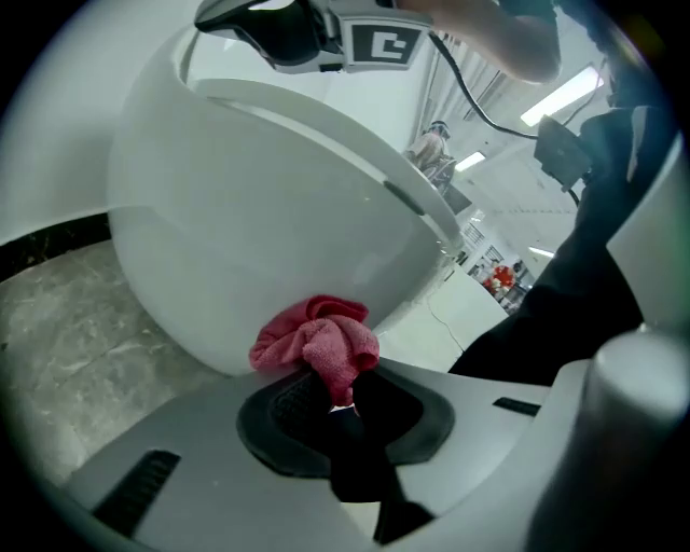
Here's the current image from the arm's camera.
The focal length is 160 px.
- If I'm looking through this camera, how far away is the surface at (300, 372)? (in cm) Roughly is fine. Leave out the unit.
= 8
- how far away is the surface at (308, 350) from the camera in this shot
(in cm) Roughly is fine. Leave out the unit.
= 9
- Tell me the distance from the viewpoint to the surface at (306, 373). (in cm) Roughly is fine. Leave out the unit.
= 8
